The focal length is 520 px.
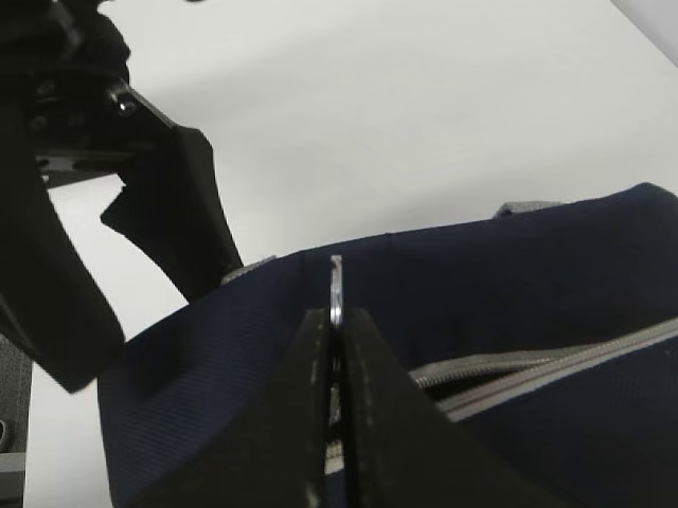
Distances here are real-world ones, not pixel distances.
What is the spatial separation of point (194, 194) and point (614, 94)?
0.411 m

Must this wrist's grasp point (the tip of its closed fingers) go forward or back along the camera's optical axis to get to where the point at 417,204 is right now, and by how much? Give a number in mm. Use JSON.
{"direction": "forward", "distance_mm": 315}

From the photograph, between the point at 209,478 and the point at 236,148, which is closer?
the point at 209,478

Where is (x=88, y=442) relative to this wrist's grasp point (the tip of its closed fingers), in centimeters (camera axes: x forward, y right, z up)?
(24.8, -17.7, -12.1)

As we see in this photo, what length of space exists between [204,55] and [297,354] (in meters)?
0.567

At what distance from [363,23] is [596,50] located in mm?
240

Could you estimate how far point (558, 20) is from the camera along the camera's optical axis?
0.528 metres

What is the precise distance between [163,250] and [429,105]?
351mm

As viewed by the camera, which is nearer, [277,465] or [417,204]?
[277,465]

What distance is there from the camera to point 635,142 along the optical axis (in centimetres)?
43.2

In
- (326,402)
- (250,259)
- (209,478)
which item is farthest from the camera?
(250,259)

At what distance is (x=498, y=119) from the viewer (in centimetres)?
47.1

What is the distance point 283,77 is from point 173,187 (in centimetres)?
37.6

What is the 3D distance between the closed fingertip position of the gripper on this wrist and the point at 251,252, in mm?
324

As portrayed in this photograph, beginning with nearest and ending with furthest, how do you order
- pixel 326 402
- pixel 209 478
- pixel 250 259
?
pixel 209 478 < pixel 326 402 < pixel 250 259

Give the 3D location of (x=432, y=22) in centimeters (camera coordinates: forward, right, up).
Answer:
(56.0, 9.8, 22.7)

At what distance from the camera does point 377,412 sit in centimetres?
7.7

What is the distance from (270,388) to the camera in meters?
0.084

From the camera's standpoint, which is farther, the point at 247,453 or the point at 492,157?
the point at 492,157

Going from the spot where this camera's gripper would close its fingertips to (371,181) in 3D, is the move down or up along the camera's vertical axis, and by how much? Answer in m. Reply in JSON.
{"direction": "up", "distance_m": 0.073}

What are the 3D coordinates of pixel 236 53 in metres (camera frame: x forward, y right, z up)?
(0.587, -0.118, 0.204)

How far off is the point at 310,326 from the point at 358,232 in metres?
0.326

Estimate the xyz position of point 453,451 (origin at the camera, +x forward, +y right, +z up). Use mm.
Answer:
(67, 14, -28)

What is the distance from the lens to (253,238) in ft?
1.456

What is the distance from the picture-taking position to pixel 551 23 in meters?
0.527

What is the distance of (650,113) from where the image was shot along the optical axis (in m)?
0.445

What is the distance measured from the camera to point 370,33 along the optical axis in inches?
22.39
